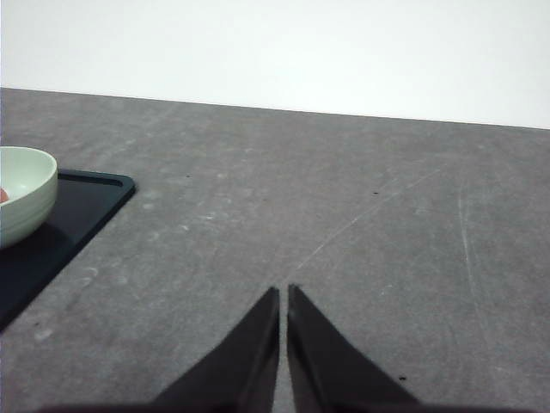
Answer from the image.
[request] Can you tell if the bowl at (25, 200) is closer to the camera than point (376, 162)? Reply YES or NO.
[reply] YES
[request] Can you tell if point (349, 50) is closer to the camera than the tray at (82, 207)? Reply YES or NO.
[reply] NO
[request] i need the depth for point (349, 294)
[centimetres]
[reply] 31.0 centimetres.
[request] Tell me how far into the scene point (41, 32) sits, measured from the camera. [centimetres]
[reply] Estimated at 68.5 centimetres.
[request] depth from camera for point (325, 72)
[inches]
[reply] Somewhere near 26.5 inches.
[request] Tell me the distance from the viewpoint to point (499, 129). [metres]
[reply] That's 0.673 metres.
